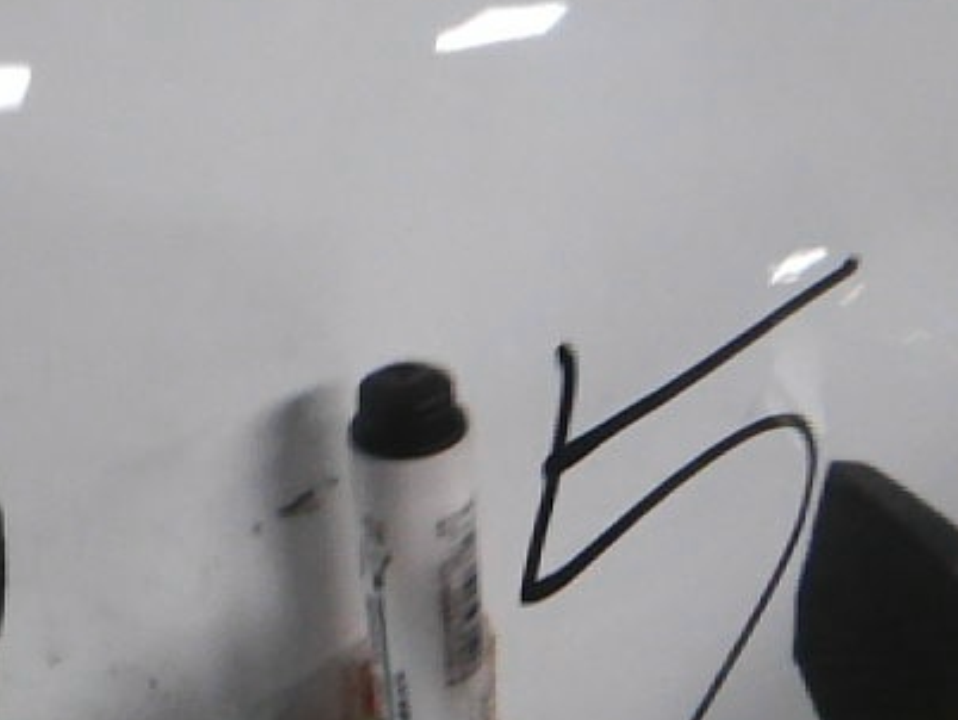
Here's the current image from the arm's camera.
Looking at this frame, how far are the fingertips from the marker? 5.3 cm
